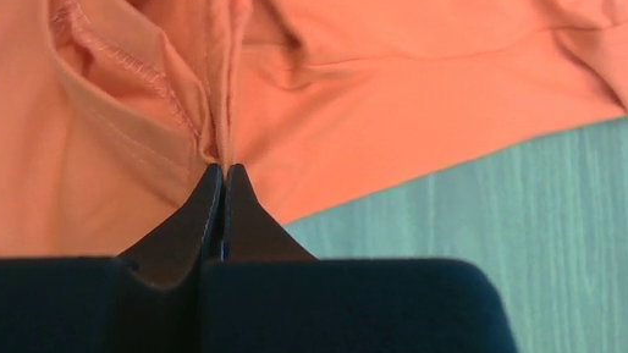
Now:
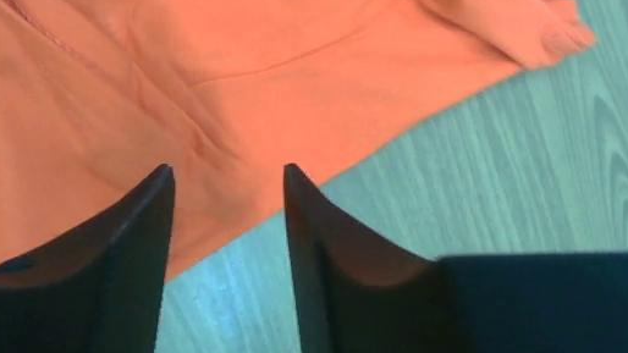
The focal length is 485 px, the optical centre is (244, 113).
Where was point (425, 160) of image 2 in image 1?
[527, 172]
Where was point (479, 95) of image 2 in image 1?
[580, 129]
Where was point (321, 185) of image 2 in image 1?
[444, 169]
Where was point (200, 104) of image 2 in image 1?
[379, 74]
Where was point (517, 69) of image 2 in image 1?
[621, 114]
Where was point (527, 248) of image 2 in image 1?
[589, 270]
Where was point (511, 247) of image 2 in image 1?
[577, 265]
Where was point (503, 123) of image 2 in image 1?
[594, 159]
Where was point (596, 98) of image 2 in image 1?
out of view
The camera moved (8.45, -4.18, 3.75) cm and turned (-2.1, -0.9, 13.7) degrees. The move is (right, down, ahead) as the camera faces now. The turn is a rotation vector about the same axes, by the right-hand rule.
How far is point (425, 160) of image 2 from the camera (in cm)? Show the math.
In image 1: (527, 172)
Lens distortion: small
Without the rotation = (527, 172) rotated by (2.1, 0.9, -13.7) degrees = (541, 85)
Shift in x = 541 − 425 = 116 px
Pixels from centre = 541 − 244 = 297 px
Depth = (focal length × move right − pixels from centre × move ahead) ÷ shift = (485 × 8.45 − 297 × 3.75) ÷ 116 = (4098.25 − 1113.75) ÷ 116 = 2984.5 ÷ 116 = 25.7 cm
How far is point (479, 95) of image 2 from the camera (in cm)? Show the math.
In image 1: (580, 129)
Lens distortion: small
Without the rotation = (580, 129) rotated by (2.1, 0.9, -13.7) degrees = (584, 29)
Shift in x = 584 − 479 = 105 px
Pixels from centre = 584 − 244 = 340 px
Depth = (focal length × move right − pixels from centre × move ahead) ÷ shift = (485 × 8.45 − 340 × 3.75) ÷ 105 = (4098.25 − 1275) ÷ 105 = 2823.25 ÷ 105 = 26.9 cm
